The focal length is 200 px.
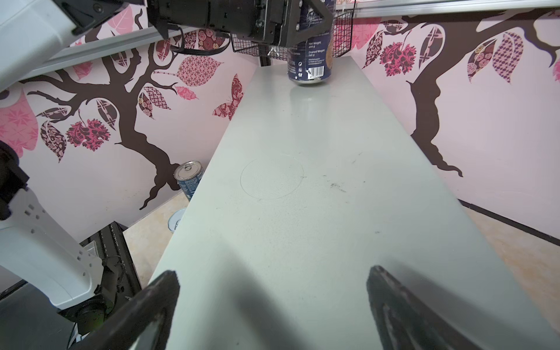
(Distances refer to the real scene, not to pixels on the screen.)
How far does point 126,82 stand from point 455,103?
2.816ft

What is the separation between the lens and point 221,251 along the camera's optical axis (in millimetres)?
135

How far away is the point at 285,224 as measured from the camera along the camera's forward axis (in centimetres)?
14.3

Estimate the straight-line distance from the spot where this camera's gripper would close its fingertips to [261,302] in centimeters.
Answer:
2.6

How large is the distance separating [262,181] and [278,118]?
114 millimetres

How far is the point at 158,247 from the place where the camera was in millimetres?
556

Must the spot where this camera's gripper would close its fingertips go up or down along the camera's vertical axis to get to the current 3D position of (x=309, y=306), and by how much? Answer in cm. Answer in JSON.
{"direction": "down", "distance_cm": 2.0}

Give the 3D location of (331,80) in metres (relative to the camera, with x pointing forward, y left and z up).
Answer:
(0.339, -0.103, 0.139)

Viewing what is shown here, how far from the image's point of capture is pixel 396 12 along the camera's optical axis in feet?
1.448

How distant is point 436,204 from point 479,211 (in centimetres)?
57.7

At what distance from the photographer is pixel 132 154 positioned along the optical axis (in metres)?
0.623

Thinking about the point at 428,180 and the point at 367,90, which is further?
the point at 367,90

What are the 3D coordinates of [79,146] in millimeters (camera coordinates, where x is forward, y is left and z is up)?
(527, 518, 48)

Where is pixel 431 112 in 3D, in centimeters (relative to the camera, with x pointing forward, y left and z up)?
(52.2, -42.6, 13.4)

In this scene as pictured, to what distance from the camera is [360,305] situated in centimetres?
10.2

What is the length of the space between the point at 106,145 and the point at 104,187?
130 millimetres

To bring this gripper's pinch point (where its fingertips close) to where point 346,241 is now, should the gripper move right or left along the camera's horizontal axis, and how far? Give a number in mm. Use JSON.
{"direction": "right", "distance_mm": 49}

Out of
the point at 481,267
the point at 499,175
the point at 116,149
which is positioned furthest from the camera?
the point at 116,149

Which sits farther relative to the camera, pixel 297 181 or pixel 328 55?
pixel 328 55

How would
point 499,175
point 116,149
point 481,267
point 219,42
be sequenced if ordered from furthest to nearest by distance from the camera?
1. point 219,42
2. point 116,149
3. point 499,175
4. point 481,267

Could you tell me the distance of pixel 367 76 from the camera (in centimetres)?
58.9

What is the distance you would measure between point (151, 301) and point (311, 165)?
0.148 meters

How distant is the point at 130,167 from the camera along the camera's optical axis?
632 millimetres

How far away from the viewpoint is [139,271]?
1.672 ft

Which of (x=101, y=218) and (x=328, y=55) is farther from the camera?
(x=101, y=218)

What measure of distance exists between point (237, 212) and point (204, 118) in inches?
25.95

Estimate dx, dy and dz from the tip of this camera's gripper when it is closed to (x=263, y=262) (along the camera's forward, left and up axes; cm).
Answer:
(3.1, 0.4, -0.7)
